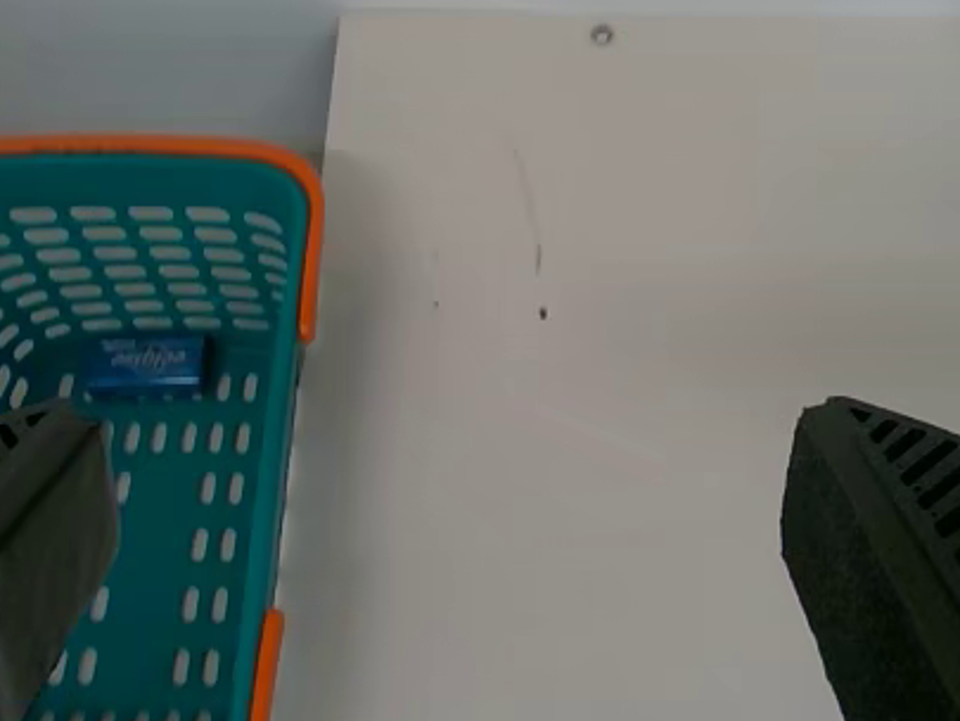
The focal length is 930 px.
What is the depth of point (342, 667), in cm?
41.8
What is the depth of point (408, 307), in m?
0.503
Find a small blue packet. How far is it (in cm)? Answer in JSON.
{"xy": [138, 364], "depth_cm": 61.9}
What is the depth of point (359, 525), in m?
0.448
